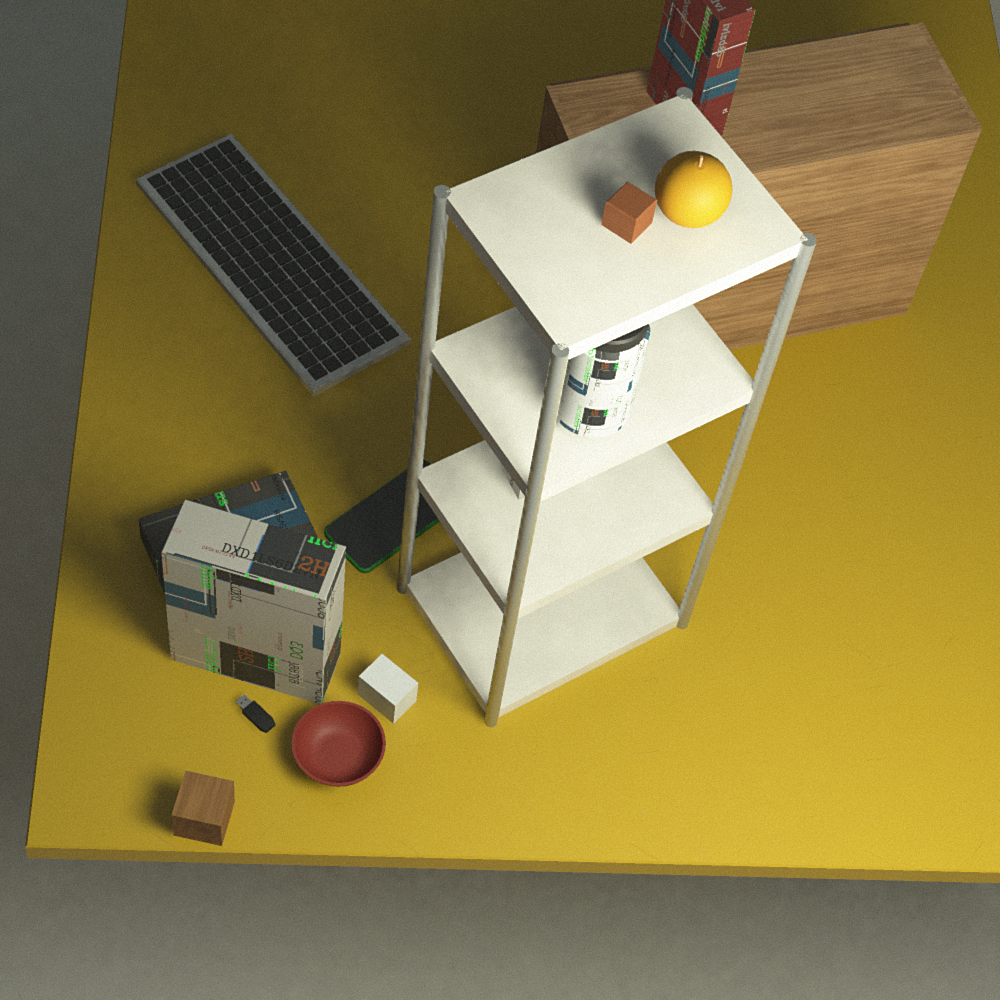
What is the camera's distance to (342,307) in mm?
2335

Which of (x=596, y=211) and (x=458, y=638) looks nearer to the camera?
(x=596, y=211)

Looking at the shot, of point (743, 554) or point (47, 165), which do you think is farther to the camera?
point (47, 165)

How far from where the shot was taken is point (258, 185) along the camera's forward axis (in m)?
2.418

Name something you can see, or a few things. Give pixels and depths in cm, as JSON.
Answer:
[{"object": "USB stick", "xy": [255, 714], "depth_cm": 206.8}, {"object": "cube", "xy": [203, 808], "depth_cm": 196.7}]

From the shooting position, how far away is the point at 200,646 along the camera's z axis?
6.750 ft

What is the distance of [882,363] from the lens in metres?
2.381

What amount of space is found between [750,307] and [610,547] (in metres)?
0.467

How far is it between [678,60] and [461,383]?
475 mm

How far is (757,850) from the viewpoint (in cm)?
204.5

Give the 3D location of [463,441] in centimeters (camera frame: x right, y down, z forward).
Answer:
(-3.9, -6.3, 227.3)

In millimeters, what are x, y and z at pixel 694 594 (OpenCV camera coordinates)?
(195, 95, 2111)

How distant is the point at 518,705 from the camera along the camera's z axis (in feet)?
6.898

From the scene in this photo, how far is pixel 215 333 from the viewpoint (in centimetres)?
232.1

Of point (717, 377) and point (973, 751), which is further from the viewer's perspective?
point (973, 751)

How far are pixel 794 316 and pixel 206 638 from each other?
76.8 cm

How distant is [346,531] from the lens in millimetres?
2189

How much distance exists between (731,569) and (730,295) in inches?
11.86
